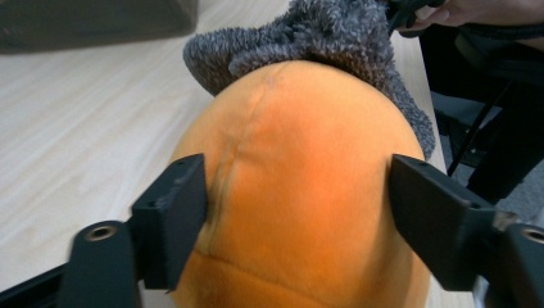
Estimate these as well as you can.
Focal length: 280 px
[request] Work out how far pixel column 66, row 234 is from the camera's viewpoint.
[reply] 16 cm
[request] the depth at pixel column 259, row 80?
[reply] 10 cm
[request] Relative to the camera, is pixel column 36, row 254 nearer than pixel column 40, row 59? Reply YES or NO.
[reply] YES
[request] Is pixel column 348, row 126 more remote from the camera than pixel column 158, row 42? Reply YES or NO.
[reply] NO
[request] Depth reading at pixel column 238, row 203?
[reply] 9 cm
